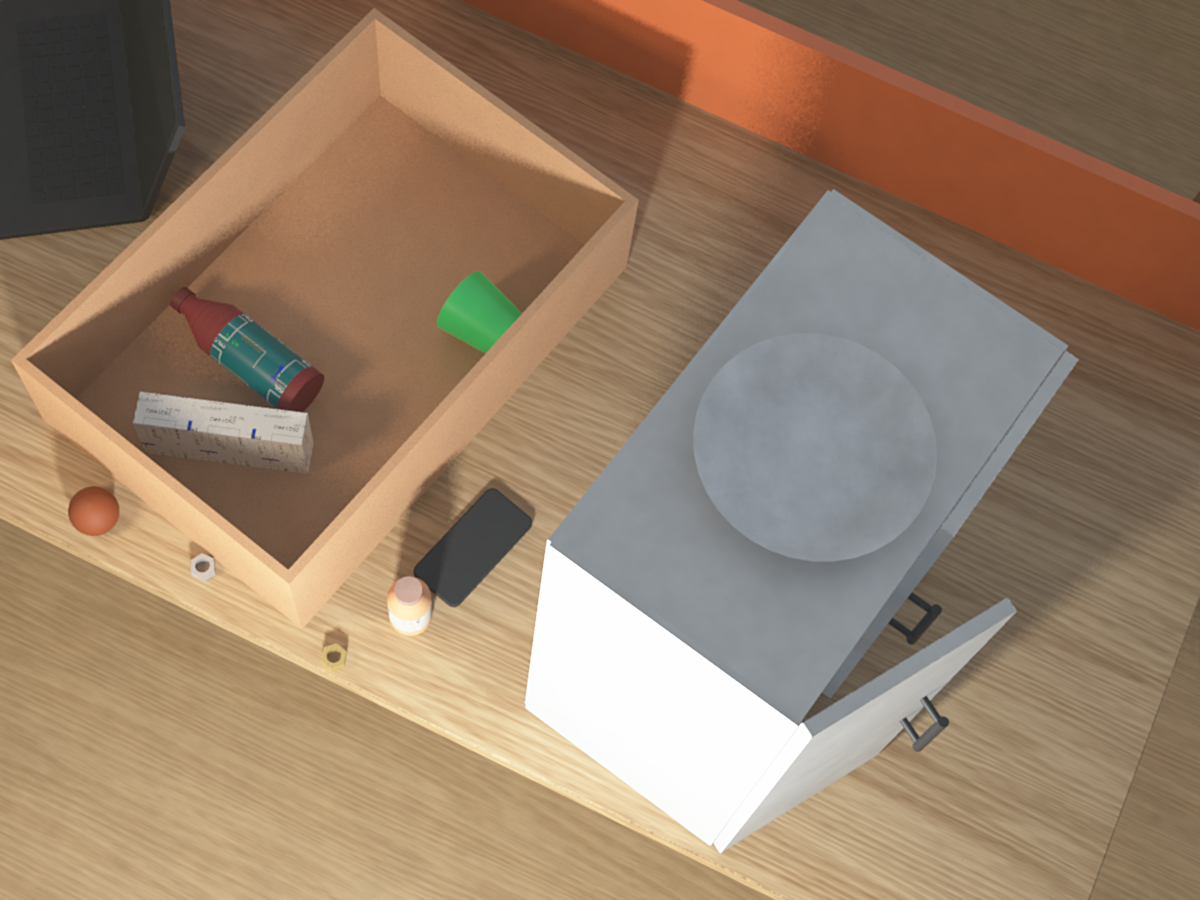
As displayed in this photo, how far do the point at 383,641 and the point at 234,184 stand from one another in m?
0.563

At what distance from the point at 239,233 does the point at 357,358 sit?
220 mm

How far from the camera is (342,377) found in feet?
7.273

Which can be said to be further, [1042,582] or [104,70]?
[104,70]

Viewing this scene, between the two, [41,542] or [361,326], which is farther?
[41,542]

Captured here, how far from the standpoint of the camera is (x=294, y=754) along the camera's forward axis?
267.7cm

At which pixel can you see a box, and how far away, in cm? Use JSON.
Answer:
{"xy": [224, 432], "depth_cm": 208.2}

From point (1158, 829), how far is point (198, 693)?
4.650 feet

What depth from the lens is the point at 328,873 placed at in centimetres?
261.9

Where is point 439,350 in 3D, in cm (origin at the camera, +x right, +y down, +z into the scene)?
(-19.3, -12.0, 223.9)

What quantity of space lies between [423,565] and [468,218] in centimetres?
45.6

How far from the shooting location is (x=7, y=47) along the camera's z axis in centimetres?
234.0

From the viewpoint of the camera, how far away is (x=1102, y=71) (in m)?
3.207

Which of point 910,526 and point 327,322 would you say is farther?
point 327,322

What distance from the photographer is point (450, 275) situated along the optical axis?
89.62 inches

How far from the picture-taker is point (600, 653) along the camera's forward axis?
1.717m

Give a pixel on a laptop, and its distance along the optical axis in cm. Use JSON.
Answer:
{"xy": [85, 112], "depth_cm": 231.4}

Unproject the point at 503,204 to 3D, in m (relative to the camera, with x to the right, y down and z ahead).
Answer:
(-0.120, -0.306, 2.318)

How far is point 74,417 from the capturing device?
79.86 inches
